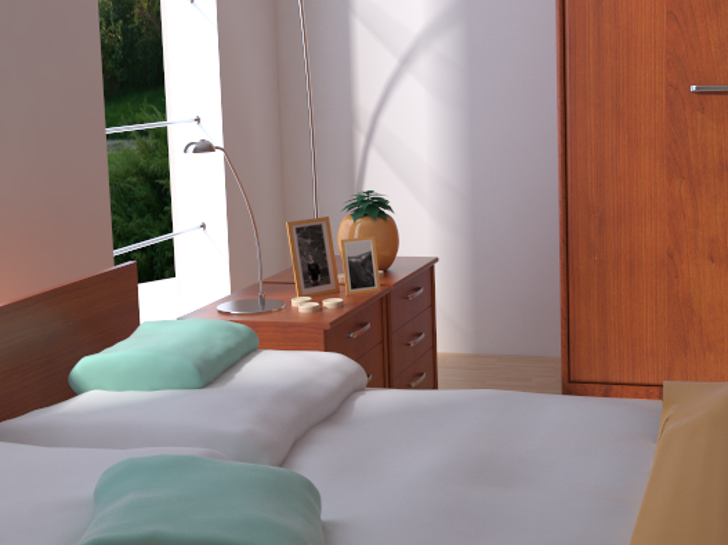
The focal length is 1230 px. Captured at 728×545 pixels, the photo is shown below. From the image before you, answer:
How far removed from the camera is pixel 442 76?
13.3 feet

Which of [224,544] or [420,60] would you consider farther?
[420,60]

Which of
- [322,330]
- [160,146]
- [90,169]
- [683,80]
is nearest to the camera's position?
[322,330]

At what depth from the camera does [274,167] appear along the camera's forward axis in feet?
13.9

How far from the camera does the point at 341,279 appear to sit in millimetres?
3245

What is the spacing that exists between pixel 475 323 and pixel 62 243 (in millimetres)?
1607

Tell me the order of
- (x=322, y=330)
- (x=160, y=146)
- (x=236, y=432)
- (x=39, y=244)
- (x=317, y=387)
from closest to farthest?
(x=236, y=432) → (x=317, y=387) → (x=322, y=330) → (x=39, y=244) → (x=160, y=146)

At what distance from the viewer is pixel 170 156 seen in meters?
3.92

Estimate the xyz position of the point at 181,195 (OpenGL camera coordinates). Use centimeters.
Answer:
(-58, 25, -393)

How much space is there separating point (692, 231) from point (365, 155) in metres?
1.24

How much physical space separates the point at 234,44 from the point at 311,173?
575mm

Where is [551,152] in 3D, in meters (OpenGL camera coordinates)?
(0.62, 0.39, -3.98)

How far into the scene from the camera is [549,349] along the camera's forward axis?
13.5 feet

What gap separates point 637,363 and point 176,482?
2085mm

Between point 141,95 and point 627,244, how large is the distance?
10.2 feet

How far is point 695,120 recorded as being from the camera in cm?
337

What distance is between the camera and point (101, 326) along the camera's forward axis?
8.98 ft

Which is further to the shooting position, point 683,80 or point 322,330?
point 683,80

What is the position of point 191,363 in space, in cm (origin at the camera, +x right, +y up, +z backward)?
(-33, -17, -236)

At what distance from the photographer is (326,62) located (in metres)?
4.18

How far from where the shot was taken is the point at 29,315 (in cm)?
248

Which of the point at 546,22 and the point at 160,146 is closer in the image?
the point at 546,22

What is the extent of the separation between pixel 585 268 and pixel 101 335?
147 centimetres
